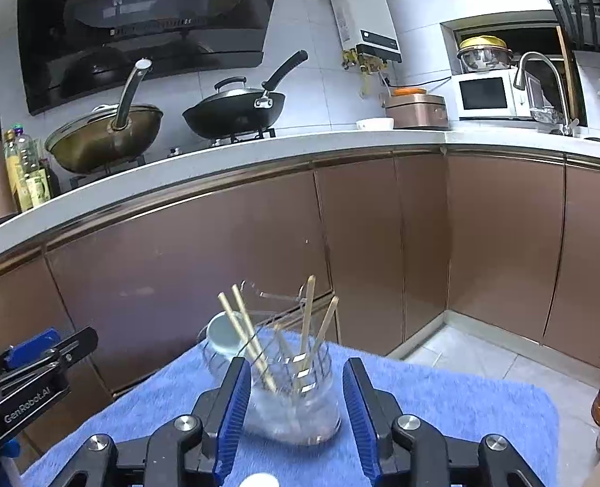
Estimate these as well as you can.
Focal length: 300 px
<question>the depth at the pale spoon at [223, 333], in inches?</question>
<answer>12.9 in</answer>
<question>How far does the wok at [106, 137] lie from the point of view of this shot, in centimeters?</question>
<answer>56.2 cm</answer>
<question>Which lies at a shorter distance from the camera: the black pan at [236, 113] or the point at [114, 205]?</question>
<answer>the point at [114, 205]</answer>
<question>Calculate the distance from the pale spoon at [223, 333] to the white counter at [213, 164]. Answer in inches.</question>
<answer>12.8 in</answer>
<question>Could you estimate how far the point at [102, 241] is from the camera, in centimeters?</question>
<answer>43.6 cm</answer>
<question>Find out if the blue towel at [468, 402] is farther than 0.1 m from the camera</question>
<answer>yes</answer>
